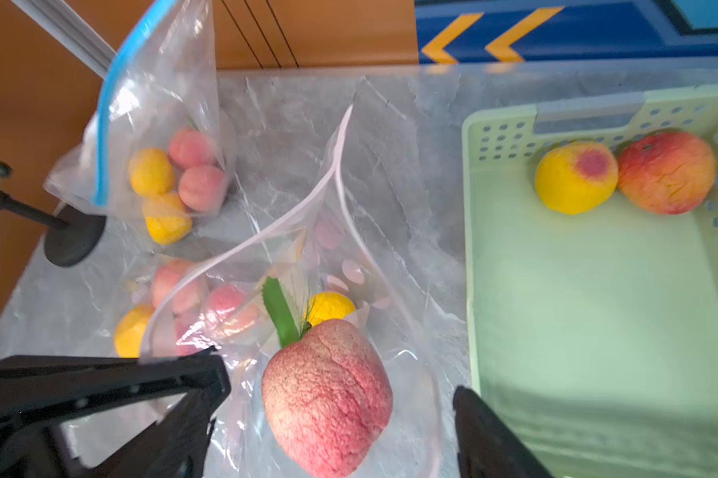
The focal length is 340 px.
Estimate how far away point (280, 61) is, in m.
0.58
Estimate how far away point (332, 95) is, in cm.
50.6
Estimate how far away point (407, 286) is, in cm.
36.9
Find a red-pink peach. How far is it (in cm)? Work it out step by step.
Pixel: (328, 402)
Endpoints: (276, 440), (382, 364)
Size in pixels = sqrt((382 - 276)**2 + (440 - 364)**2) = 130 px
Actual size ~ 6.0 cm
Depth = focal length * actual size / size in pixels = 340 * 6.0 / 130 = 15.7 cm
